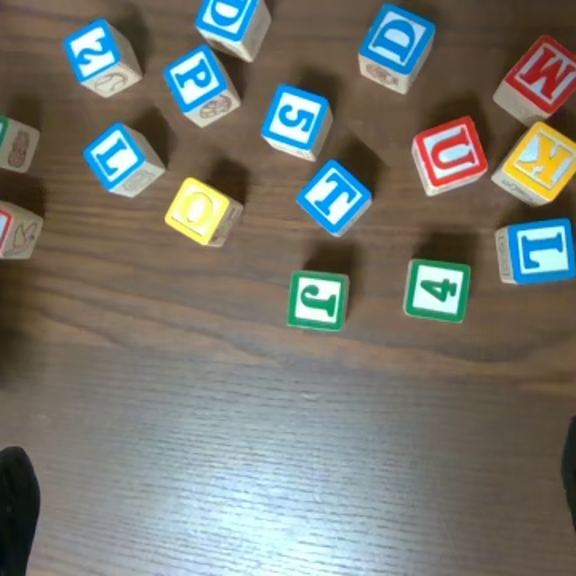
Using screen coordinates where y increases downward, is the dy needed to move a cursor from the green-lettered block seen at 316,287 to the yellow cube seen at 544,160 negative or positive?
negative
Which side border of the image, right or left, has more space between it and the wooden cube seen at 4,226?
right
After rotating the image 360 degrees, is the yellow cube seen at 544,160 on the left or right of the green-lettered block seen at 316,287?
right
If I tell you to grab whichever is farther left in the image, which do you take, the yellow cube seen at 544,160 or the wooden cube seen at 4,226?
the wooden cube
